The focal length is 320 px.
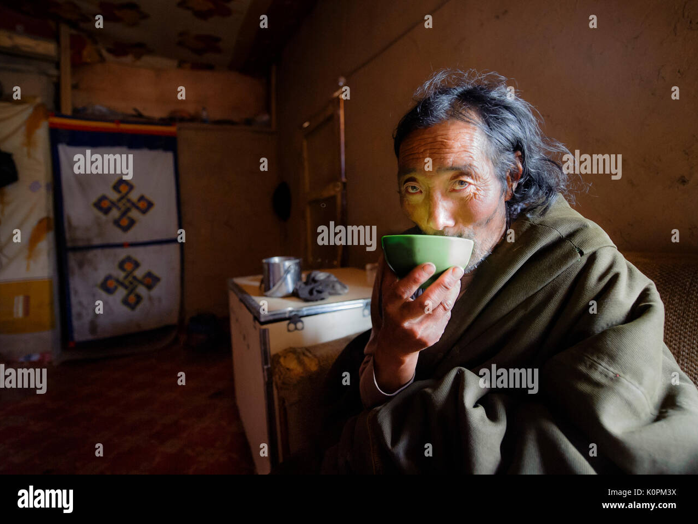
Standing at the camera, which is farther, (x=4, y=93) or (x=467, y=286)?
(x=4, y=93)

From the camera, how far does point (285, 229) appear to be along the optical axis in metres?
4.38

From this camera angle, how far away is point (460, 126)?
2.51 feet

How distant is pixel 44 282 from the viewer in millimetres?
3264

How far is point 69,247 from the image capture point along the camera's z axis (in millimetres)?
3384

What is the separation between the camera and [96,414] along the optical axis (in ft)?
7.61

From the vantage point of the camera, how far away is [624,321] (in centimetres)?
61

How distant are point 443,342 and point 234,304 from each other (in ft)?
4.71

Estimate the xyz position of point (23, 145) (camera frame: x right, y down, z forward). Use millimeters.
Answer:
(-3192, -1140, 3162)

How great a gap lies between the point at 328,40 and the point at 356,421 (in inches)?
117

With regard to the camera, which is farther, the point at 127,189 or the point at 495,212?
the point at 127,189

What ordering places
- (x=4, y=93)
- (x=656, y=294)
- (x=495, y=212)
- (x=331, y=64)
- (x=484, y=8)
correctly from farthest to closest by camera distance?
(x=4, y=93)
(x=331, y=64)
(x=484, y=8)
(x=495, y=212)
(x=656, y=294)

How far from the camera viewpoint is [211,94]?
4.27m

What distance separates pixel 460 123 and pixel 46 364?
4.31 m

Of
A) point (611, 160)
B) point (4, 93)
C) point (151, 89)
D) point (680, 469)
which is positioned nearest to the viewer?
point (680, 469)

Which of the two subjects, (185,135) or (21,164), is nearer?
(21,164)

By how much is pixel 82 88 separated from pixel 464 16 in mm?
4236

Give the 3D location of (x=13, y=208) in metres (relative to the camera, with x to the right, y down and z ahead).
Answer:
(-3.28, -0.52, 3.16)

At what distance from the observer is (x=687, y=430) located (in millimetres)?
487

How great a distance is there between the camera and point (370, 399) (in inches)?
30.3

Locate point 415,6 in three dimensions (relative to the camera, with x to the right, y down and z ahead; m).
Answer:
(0.36, -1.37, 1.75)

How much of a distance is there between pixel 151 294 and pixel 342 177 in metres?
2.74

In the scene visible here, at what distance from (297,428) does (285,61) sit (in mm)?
4008
